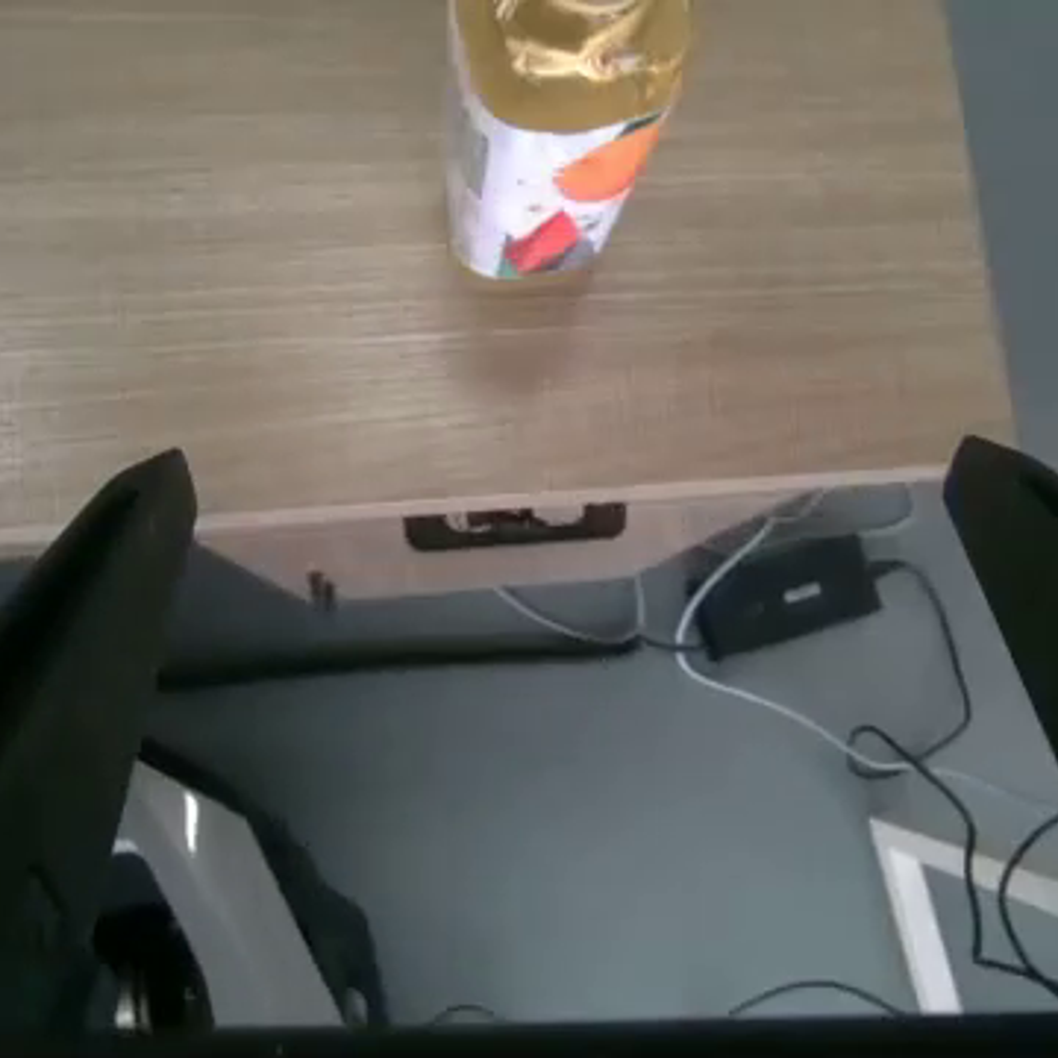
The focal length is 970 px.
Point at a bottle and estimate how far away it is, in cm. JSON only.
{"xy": [568, 63], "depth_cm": 24.5}
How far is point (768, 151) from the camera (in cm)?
39.9
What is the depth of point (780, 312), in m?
0.388
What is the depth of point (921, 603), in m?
1.168
